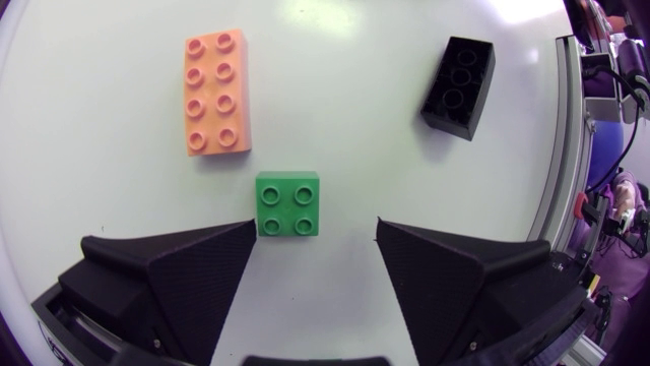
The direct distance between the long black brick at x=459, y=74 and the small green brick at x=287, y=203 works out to 12.3 cm.
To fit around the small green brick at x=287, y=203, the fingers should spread 3.1 cm.
